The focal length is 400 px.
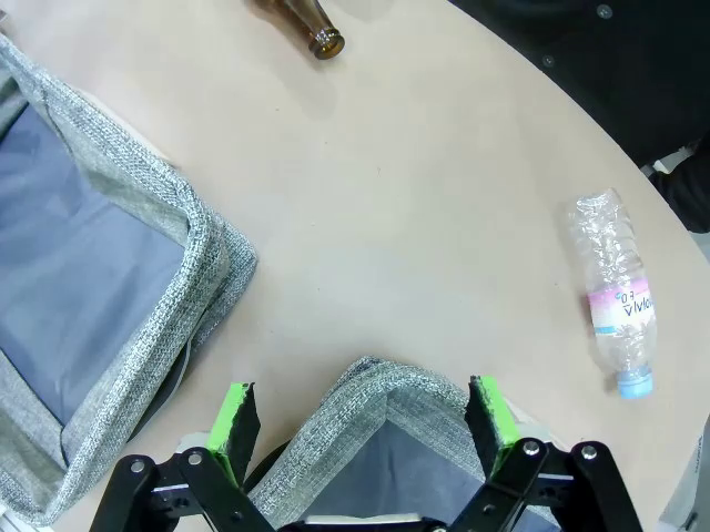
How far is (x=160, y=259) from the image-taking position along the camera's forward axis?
24.4 centimetres

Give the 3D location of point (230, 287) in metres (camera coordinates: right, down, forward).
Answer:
(-0.082, 0.009, 0.250)

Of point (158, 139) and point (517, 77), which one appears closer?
point (158, 139)

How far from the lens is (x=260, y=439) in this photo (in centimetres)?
24.4

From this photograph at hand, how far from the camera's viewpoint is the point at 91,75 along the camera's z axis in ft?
0.86

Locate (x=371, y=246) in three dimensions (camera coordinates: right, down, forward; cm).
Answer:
(1.0, -1.8, 27.3)

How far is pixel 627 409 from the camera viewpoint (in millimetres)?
287

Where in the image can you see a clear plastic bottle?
[612,290]

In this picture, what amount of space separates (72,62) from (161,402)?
0.31 metres

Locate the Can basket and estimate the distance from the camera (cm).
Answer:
(388, 382), 17.7 cm

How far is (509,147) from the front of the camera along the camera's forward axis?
0.998 feet

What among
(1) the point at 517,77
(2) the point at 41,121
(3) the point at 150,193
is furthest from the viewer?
(1) the point at 517,77

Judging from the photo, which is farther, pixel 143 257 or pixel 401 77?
pixel 401 77

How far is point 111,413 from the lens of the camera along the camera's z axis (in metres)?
0.15

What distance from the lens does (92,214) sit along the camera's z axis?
24.2 centimetres

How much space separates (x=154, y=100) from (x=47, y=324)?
7.43 inches

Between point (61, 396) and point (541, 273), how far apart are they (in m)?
0.37

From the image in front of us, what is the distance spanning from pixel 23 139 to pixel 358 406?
0.34 meters

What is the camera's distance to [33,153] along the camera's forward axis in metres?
0.24
